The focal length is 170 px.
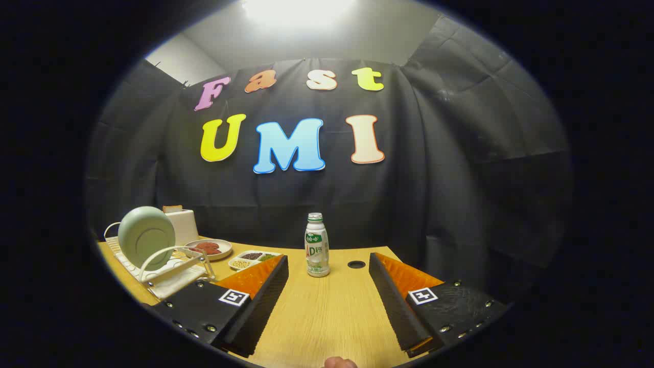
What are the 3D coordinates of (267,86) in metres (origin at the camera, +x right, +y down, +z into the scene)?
(-0.368, -0.680, 0.723)

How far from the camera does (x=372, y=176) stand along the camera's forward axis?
73.0cm

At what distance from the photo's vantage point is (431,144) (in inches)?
25.94

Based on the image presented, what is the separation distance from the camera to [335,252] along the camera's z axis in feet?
1.858

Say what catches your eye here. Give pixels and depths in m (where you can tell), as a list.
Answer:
- green cap (314, 216): 0.394 m
- pale green plate (147, 236)
- white toaster (182, 223)
- white wire dish rack (173, 276)

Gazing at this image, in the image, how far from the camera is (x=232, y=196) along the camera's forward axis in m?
0.711

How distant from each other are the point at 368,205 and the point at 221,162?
76.1cm

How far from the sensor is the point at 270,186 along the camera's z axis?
72.1cm

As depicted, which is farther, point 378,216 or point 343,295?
point 378,216

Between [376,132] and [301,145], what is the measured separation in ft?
1.189

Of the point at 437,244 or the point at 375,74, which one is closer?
the point at 437,244

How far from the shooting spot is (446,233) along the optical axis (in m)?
0.545

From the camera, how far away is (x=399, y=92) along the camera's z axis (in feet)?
2.425

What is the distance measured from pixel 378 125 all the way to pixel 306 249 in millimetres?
699

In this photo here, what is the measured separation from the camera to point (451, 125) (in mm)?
543

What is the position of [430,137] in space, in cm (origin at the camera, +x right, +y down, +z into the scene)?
(46.9, -29.2, 65.8)

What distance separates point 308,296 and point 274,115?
2.786ft

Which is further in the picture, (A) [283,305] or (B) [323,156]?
(B) [323,156]
